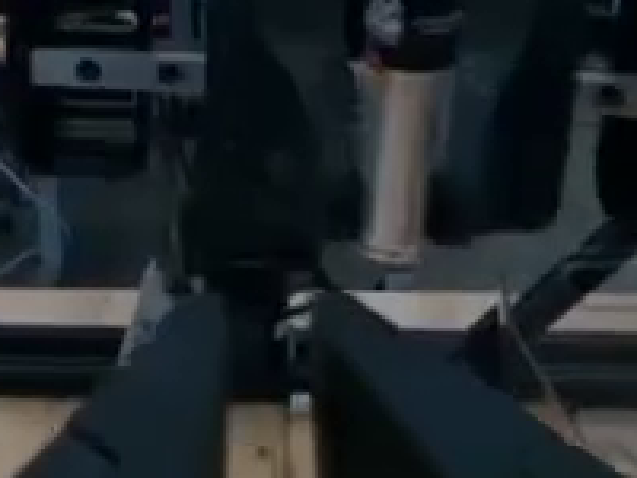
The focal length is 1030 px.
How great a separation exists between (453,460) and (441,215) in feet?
0.357

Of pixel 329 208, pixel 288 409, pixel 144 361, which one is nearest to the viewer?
pixel 144 361

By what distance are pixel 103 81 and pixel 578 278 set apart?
462 millimetres

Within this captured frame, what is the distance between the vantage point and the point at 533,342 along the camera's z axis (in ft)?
2.207

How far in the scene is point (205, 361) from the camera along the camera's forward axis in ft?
0.286

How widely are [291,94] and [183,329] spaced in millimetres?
121

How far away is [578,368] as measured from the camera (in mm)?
696

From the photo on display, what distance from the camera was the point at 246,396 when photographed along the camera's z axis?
2.247 feet

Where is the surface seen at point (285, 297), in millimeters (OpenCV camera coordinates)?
(-24, 37, 666)

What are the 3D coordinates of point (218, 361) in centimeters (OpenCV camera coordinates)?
(-0.9, 1.0, 8.6)

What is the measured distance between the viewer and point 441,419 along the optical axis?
0.078 meters

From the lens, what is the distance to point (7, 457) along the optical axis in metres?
0.605

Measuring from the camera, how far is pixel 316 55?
215 mm

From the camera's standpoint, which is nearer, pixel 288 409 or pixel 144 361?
pixel 144 361

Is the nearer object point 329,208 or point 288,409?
point 329,208

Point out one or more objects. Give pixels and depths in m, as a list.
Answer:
- held battery (415,103): 0.169 m

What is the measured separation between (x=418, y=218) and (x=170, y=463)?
10.9cm

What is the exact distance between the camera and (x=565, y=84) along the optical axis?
9.02 inches
